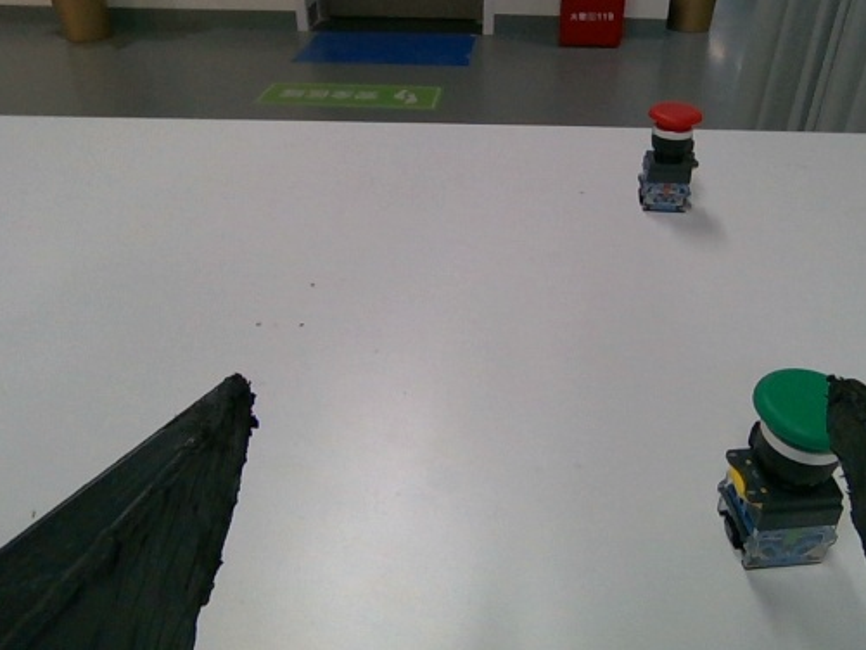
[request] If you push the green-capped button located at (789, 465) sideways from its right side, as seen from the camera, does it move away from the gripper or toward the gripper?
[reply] Toward the gripper
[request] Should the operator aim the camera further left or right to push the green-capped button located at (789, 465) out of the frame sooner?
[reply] Left
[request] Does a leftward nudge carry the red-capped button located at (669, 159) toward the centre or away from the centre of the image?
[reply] Toward the centre
